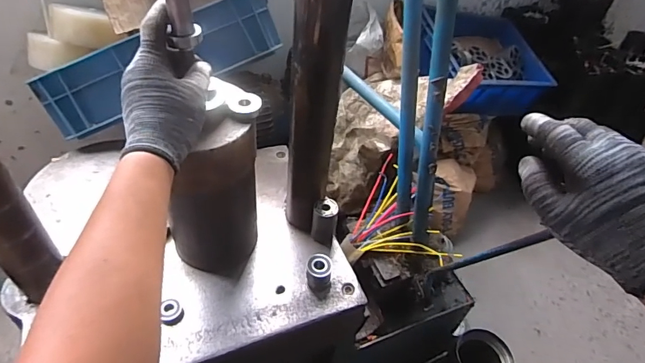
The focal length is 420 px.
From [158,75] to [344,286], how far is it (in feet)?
1.339

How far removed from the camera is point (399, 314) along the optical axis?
810mm

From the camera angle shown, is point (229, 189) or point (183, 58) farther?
point (229, 189)

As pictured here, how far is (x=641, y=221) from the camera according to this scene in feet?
1.037

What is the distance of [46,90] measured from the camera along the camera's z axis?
71.1cm

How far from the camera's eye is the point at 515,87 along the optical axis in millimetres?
1210

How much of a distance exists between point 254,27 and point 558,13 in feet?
3.655

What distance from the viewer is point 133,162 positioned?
14.73 inches

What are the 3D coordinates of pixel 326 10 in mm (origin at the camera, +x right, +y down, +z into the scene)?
(4, -186, 454)

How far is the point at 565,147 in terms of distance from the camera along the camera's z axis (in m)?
0.342

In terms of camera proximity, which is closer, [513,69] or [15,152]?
[15,152]

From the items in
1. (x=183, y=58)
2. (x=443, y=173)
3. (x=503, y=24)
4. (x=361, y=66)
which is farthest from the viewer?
(x=503, y=24)

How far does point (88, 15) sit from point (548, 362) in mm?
1299

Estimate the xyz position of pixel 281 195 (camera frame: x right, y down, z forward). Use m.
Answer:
(-0.075, 0.026, 0.765)

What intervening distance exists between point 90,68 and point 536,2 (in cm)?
144.5

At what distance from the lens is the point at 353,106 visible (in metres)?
0.915

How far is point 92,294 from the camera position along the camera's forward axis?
283mm

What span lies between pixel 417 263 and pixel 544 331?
0.576m

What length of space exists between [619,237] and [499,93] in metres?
0.950

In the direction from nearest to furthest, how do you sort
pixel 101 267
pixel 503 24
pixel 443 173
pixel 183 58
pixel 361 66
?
pixel 101 267
pixel 183 58
pixel 361 66
pixel 443 173
pixel 503 24

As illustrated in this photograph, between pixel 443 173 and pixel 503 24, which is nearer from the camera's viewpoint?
pixel 443 173

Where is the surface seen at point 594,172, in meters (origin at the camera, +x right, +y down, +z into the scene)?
(0.212, -0.007, 0.324)

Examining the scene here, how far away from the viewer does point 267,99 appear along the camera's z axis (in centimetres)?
94.1
